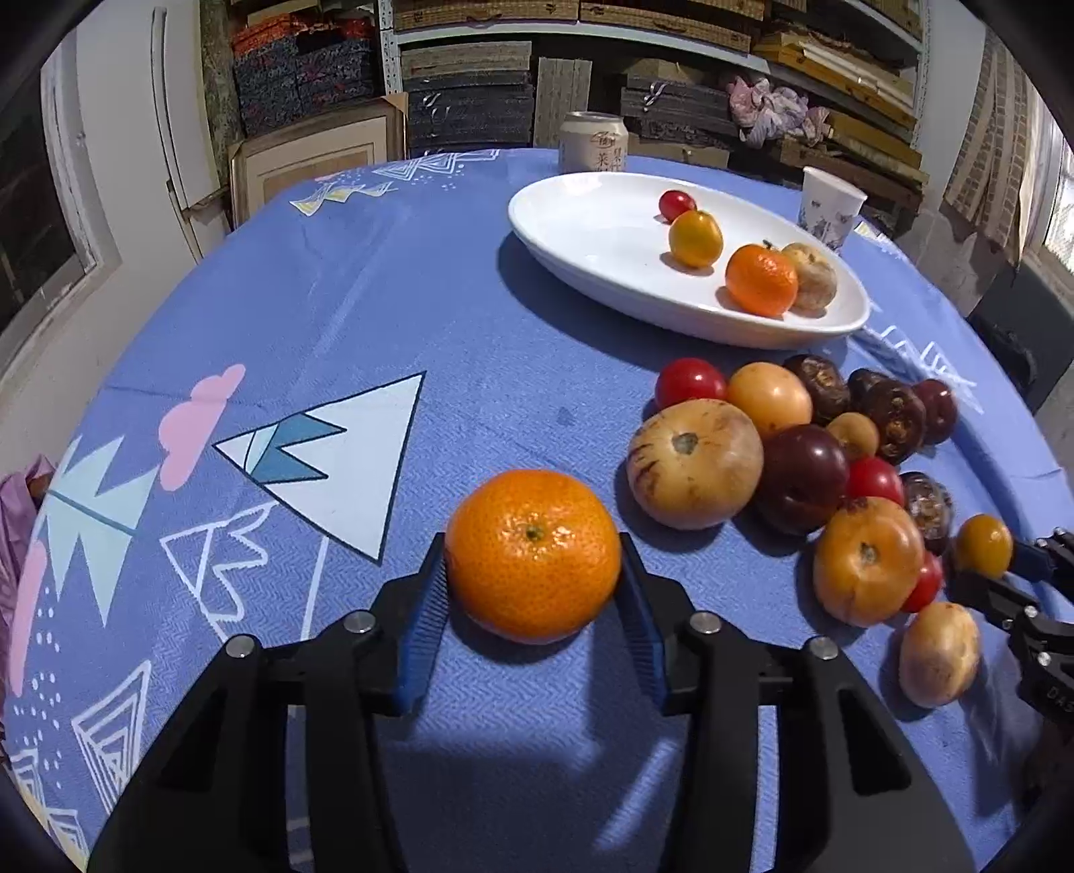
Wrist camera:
Prompt: 3.2 centimetres wide hole, the mandarin seen at (533, 554) pass or not
Response: no

Prompt: Compare the depth of the blue cloth seen at (403, 322) and the mandarin seen at (533, 554). Which is farther?
Response: blue cloth

Prompt: Between the mandarin seen at (533, 554) and the blue cloth seen at (403, 322), how far is it? I need it in cm.
Response: 17

